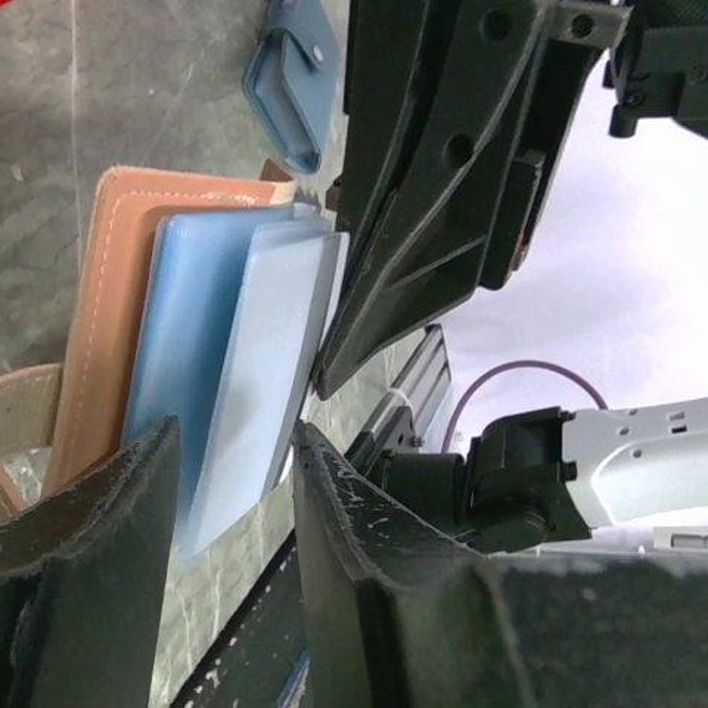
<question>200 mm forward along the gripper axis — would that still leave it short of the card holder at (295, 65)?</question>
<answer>Yes</answer>
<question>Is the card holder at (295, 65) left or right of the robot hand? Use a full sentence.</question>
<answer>To reach the card holder at (295, 65), the hand has to go right.</answer>
